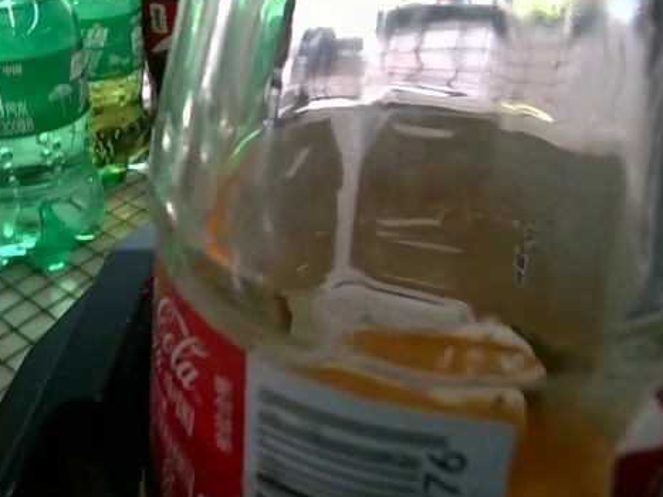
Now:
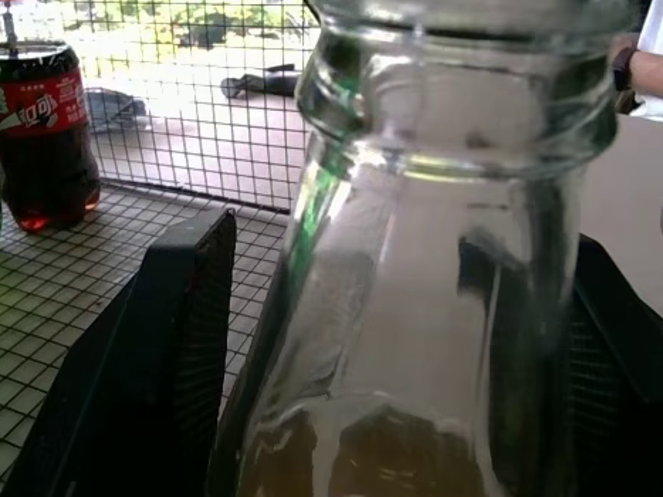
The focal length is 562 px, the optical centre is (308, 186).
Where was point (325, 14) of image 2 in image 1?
moved
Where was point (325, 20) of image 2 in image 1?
moved
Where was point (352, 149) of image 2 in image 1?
moved
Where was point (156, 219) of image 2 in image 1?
hidden
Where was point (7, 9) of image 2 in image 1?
out of view
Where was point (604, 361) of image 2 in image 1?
on the gripper
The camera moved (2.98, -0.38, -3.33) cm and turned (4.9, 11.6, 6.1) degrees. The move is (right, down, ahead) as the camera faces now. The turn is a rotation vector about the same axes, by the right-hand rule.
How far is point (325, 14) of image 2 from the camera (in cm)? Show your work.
Match in image 1: it moved, so can't triangulate
Depth ≈ 6.9 cm
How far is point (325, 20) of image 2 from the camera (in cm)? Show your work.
Match in image 1: it moved, so can't triangulate
Depth ≈ 7.0 cm
